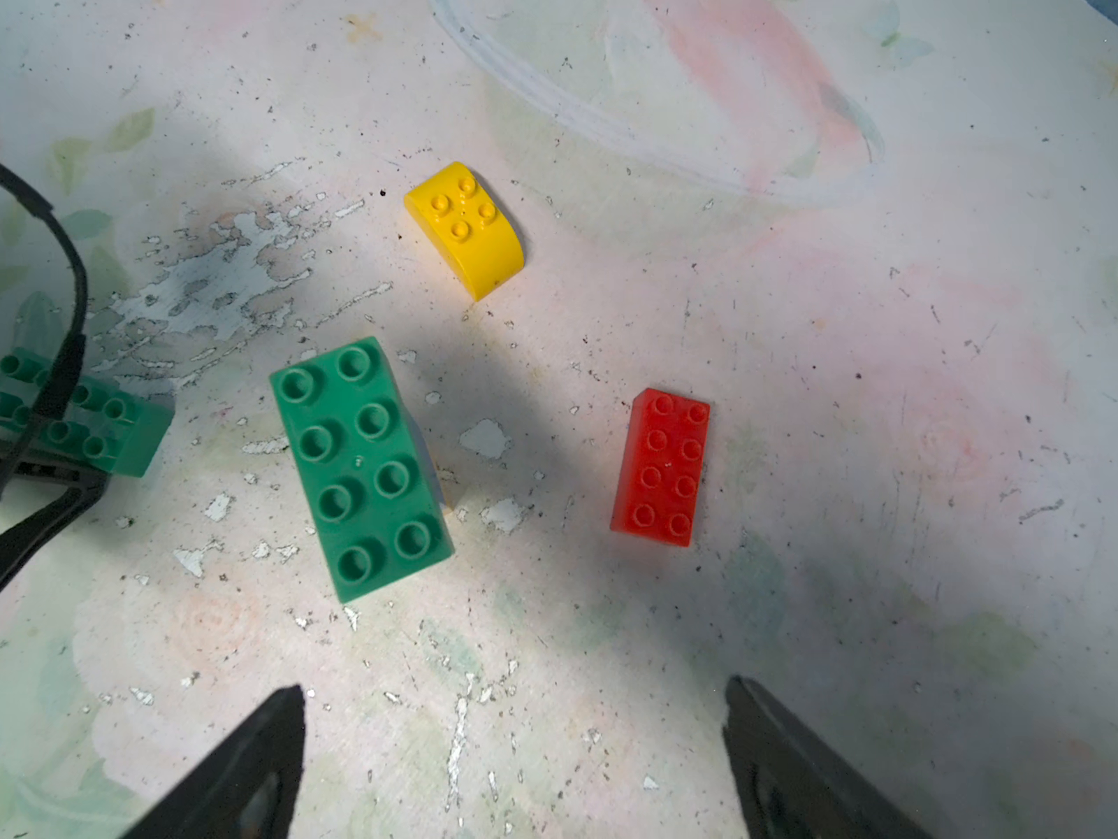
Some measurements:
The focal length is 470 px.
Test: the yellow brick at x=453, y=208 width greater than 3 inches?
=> No.
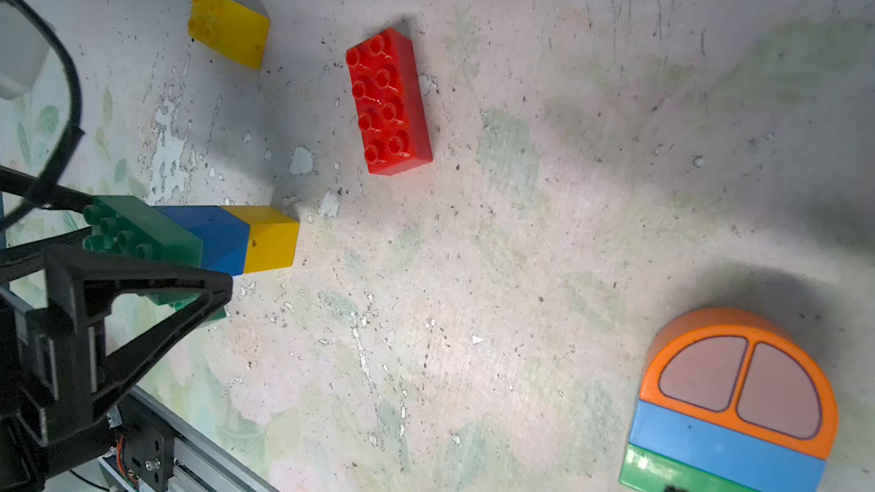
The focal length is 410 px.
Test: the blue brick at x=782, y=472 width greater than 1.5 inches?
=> No.
